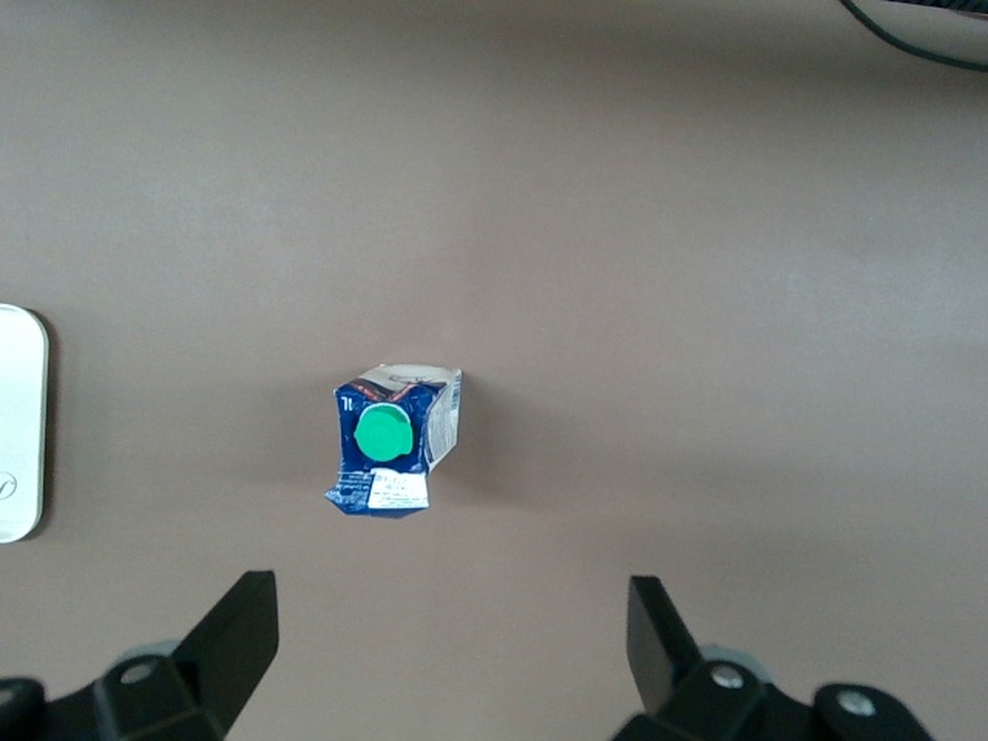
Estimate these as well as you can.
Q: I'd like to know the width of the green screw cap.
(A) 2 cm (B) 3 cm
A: (B) 3 cm
